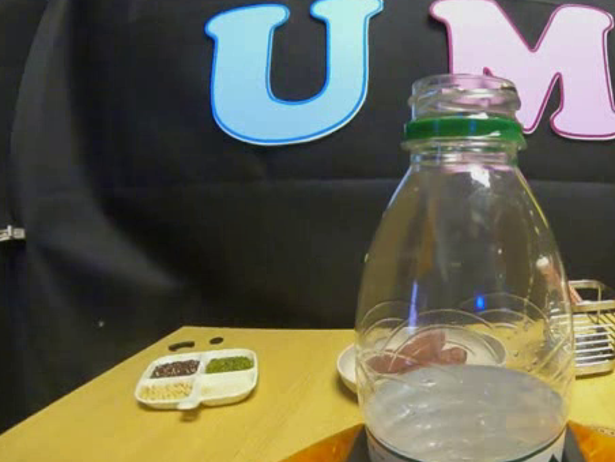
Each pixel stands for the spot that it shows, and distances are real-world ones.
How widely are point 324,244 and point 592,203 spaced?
1.468 ft

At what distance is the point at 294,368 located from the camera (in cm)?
54.5

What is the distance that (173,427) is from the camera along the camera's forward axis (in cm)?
40.9

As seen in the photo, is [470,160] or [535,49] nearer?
[470,160]

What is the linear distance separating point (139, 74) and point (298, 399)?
2.262 ft

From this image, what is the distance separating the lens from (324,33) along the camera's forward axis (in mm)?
685

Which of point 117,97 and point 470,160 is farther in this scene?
point 117,97

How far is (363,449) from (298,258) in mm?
602

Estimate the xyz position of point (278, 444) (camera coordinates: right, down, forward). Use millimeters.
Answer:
(-42, 214, 362)

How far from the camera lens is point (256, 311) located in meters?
0.77

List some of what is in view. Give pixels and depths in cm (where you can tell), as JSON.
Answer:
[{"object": "wire rack", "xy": [595, 326]}, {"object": "divided tray", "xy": [197, 378], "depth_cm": 49.9}]

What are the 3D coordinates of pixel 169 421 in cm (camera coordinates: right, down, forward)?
(-16.5, 21.8, 42.1)

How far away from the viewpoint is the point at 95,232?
813 mm

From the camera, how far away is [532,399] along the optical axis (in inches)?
3.55

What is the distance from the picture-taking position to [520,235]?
9.5cm

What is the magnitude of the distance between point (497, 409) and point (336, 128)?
64.0cm

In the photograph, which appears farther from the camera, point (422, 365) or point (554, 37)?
point (554, 37)

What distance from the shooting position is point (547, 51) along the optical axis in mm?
614
